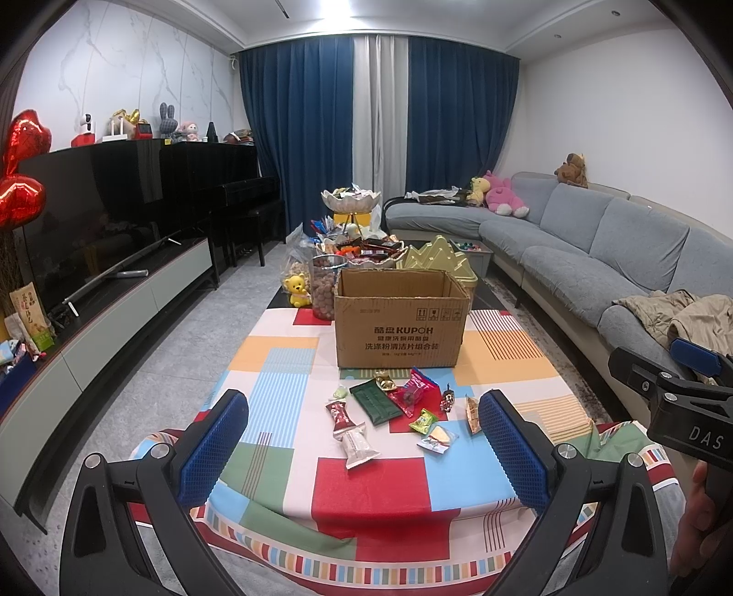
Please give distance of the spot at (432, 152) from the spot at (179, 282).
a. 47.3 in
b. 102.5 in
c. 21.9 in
b
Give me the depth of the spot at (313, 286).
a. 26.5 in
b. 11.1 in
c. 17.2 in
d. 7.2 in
a
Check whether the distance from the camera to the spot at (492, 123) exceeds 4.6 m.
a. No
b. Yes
a
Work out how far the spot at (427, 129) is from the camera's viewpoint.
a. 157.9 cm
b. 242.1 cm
b
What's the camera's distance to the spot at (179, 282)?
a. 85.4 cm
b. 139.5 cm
b
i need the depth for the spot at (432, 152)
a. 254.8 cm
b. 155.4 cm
a
